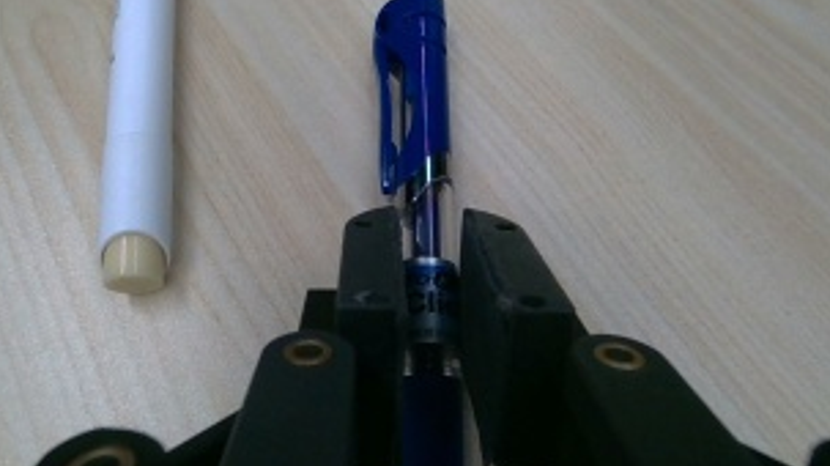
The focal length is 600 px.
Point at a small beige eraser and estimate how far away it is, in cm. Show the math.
Position in the image: (132, 261)
Edges: (102, 263), (165, 263)
Span in pixels = 165 - 102 = 63 px
True span: about 1.1 cm
Depth = focal length * true span / span in pixels = 600 * 1.1 / 63 = 10.5 cm
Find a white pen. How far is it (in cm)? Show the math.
Position in the image: (138, 143)
Edges: (110, 88), (170, 89)
Span in pixels = sqrt((170 - 110)^2 + (89 - 88)^2) = 60 px
True span: about 1.2 cm
Depth = focal length * true span / span in pixels = 600 * 1.2 / 60 = 12.0 cm
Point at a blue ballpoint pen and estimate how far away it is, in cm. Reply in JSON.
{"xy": [412, 20], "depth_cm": 11.6}
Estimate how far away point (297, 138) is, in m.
0.128
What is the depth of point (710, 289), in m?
0.118
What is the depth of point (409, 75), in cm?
11.0
